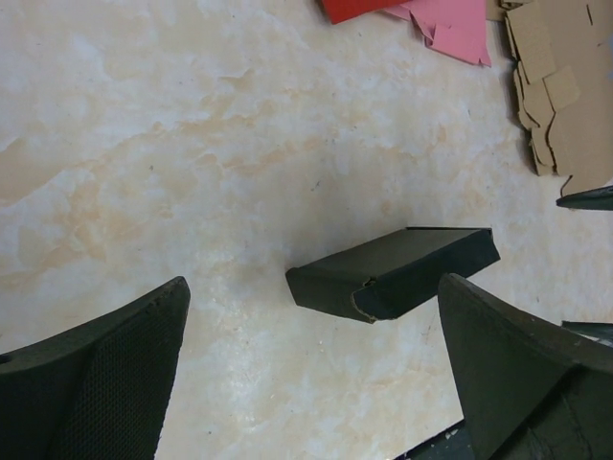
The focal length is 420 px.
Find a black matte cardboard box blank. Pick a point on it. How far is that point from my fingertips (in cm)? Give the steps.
Where the fingertips would meet: at (316, 284), depth ≈ 14.9 cm
Black matte cardboard box blank: at (367, 283), depth ≈ 23.3 cm
Ahead = object depth - fingertip depth = 23.3 - 14.9 = 8.4 cm
Right of the fingertips ≈ 2.9 cm
Down from the fingertips ≈ 1.1 cm
Distance = √(ahead² + right² + down²) = √(8.4² + 2.9² + 1.1²) = 9.0 cm
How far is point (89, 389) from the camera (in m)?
0.08
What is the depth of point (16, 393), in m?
0.06
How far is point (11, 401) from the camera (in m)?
0.06
